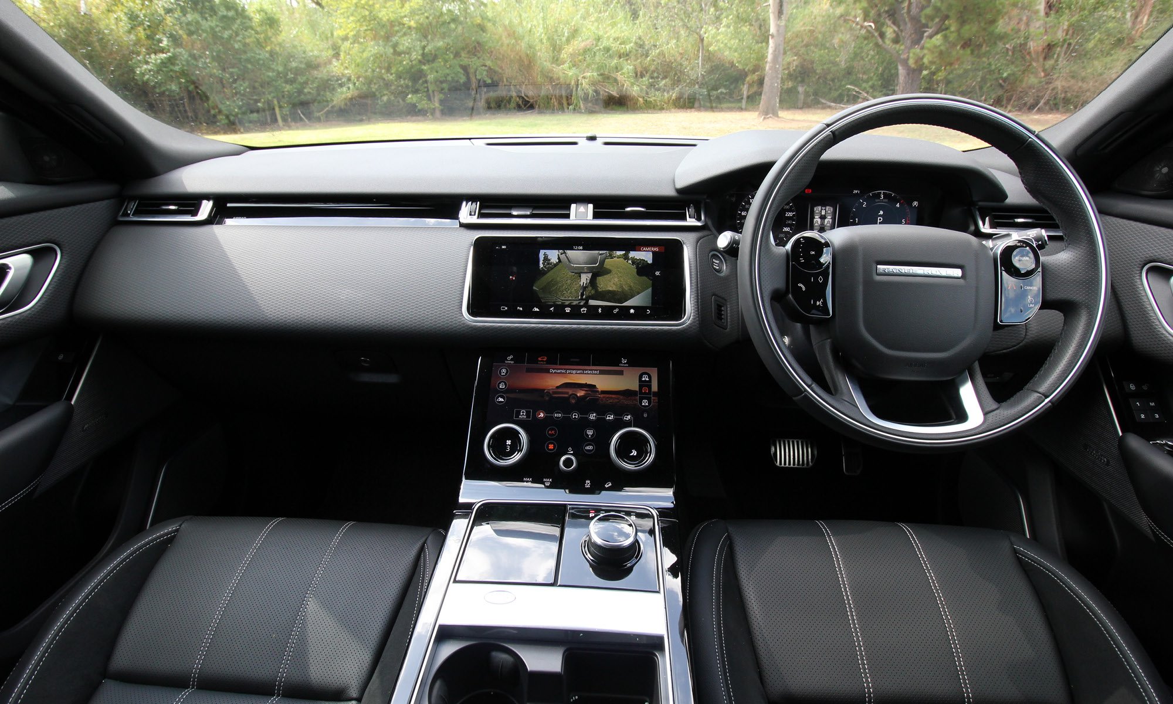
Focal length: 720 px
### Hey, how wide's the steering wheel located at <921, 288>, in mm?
Close to 380 mm.

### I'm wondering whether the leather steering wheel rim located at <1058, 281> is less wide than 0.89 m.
Yes.

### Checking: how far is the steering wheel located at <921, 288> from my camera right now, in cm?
Looks like 75.2 cm.

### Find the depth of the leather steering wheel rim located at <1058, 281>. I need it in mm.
The depth is 760 mm.

